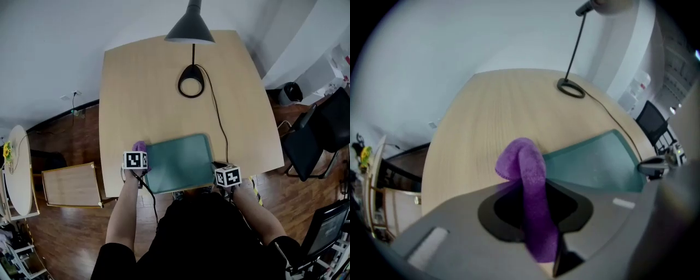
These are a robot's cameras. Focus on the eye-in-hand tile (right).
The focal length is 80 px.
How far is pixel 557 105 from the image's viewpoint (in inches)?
10.00

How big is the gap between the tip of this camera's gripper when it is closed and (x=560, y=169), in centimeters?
6.2

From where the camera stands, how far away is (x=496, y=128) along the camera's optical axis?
0.183 metres

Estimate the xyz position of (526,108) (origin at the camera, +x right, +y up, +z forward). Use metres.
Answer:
(-0.002, 0.088, 0.229)

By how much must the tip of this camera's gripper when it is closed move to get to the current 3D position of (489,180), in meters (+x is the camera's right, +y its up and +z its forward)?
(-0.072, -0.016, 0.013)

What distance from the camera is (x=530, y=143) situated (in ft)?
0.371

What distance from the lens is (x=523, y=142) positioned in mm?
115

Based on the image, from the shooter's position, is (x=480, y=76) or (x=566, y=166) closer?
(x=566, y=166)

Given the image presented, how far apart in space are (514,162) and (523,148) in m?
0.022

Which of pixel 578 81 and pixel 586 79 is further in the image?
pixel 586 79

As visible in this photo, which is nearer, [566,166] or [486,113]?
[566,166]

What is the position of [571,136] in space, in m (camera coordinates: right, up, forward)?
(0.105, 0.008, 0.185)

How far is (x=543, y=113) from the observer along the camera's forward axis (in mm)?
222

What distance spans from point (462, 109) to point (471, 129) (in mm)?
113

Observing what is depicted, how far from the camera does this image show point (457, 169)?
125 millimetres

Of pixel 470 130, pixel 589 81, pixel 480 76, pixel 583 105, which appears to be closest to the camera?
pixel 470 130

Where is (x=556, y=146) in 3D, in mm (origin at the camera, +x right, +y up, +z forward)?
(61, -16, 166)

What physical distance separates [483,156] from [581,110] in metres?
0.325

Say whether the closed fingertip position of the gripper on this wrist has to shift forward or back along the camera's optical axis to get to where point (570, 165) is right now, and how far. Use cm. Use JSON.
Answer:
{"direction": "forward", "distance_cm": 3.6}

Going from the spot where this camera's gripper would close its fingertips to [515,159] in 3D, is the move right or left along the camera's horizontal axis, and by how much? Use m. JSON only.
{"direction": "left", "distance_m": 0.025}

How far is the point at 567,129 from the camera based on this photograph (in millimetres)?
196

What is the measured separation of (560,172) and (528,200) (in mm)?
81

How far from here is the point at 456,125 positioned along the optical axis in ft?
0.597

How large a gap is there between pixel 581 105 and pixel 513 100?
10.00 inches

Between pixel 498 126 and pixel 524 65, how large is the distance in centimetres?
61.8

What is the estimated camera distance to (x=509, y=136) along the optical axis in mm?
172

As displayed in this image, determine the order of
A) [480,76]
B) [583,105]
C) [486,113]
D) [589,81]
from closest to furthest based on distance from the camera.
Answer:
[486,113] < [583,105] < [480,76] < [589,81]
